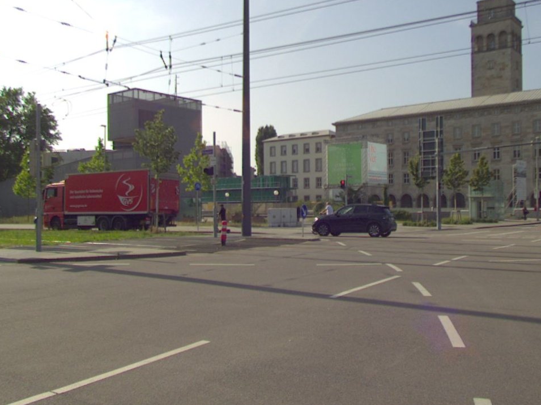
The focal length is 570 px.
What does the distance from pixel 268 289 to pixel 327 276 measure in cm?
206

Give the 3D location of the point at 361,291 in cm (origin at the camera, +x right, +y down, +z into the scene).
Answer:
(148, 141, 926)

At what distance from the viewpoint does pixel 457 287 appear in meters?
9.41

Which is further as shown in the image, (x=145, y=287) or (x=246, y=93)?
(x=246, y=93)

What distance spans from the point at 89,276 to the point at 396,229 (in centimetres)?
1698

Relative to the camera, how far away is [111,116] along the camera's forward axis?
194 ft

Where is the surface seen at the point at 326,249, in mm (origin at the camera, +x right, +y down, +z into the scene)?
(1748, 1458, 17949)

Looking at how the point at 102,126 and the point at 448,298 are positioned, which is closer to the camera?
the point at 448,298

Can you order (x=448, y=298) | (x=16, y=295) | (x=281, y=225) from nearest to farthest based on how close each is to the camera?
(x=448, y=298) < (x=16, y=295) < (x=281, y=225)

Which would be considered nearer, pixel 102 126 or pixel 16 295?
pixel 16 295

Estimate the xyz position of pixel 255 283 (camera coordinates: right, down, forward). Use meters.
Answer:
(-0.29, 1.43, 10.35)

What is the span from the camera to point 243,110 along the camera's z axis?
26664 millimetres

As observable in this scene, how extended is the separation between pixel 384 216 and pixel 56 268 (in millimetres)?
16461

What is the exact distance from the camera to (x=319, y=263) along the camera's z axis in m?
13.6

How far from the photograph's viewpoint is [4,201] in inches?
2902

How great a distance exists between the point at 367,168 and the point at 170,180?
3666cm

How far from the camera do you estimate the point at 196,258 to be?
48.8 feet

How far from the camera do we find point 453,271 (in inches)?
470

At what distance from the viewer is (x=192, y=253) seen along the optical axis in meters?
16.8

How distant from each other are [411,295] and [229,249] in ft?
33.7

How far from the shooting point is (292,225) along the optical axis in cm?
4487

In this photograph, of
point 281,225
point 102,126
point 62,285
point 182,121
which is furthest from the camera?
point 182,121

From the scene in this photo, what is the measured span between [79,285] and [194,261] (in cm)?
406
